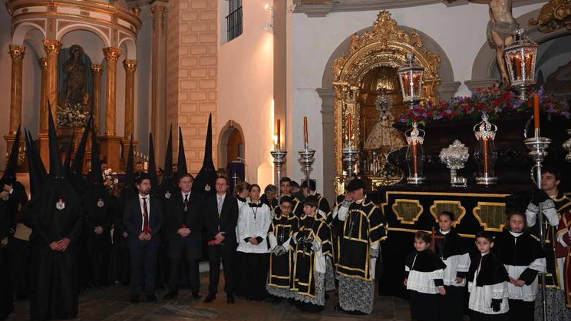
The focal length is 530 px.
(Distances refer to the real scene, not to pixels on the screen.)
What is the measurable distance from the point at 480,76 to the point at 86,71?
13.2 metres

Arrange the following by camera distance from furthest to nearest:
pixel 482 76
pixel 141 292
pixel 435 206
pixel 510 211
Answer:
pixel 482 76 → pixel 141 292 → pixel 435 206 → pixel 510 211

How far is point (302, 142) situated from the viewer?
39.9 ft

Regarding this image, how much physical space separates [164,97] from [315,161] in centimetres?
843

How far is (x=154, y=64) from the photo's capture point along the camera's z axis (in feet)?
61.8

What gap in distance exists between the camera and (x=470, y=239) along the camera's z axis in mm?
6162

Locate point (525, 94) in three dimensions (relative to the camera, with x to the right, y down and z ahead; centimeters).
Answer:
(312, -86, 699)

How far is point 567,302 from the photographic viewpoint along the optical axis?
5.19 metres

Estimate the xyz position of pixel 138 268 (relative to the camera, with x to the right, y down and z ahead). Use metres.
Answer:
(-2.03, 1.49, 7.22)

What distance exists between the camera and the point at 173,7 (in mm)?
18298

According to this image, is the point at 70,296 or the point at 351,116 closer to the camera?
the point at 70,296

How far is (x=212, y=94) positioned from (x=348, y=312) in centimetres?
1183

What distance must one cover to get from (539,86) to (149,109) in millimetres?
13180

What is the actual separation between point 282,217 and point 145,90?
46.0 ft

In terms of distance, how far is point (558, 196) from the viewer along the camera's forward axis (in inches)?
228

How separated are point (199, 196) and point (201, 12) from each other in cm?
1144

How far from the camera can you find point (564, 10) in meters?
9.97

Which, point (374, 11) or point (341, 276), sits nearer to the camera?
point (341, 276)

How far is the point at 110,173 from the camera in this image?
35.3 feet

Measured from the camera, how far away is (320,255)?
21.9ft

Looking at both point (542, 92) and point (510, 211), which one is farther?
point (542, 92)

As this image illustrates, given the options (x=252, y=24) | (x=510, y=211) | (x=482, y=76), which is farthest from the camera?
(x=252, y=24)

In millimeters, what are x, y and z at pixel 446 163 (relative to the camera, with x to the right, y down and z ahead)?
(2069, 44, 6878)
